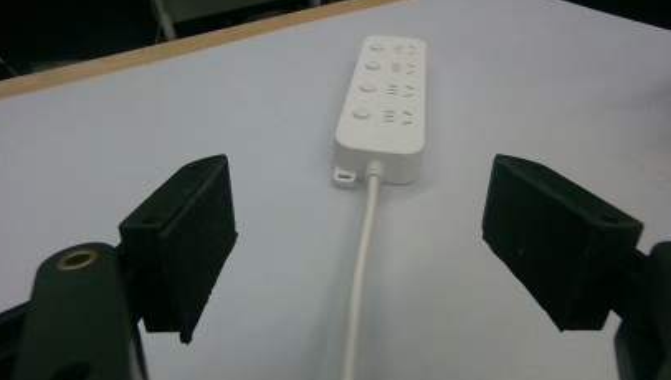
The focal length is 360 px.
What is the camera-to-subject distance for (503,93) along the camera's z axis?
0.376 meters

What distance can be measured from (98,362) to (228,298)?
173 millimetres

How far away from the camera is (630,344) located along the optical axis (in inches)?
2.64

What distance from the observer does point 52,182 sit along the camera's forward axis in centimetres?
28.7

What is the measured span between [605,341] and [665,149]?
0.701 ft

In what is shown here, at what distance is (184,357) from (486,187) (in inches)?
9.25

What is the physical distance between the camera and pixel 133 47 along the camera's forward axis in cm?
180.3

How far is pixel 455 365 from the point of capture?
18.5 centimetres

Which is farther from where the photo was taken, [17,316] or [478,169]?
[478,169]

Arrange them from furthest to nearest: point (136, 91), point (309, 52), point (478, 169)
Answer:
point (309, 52)
point (136, 91)
point (478, 169)

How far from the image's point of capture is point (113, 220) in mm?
257

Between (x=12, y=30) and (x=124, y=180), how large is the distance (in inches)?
74.68

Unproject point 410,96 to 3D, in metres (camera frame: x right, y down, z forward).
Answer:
(0.066, -0.082, 0.315)

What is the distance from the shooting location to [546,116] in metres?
0.344

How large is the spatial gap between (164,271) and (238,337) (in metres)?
0.141

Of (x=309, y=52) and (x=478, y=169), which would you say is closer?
(x=478, y=169)

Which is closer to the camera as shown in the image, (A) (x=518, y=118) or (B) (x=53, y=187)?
(B) (x=53, y=187)

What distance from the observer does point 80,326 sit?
0.178 ft

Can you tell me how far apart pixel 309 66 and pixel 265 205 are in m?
0.219

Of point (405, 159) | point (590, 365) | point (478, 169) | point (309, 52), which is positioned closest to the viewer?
point (590, 365)

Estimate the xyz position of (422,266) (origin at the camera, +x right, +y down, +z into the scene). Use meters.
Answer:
(0.055, 0.049, 0.228)

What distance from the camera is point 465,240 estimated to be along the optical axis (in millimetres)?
242

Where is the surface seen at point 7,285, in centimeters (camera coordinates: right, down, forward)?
(-20.5, 5.9, 22.1)
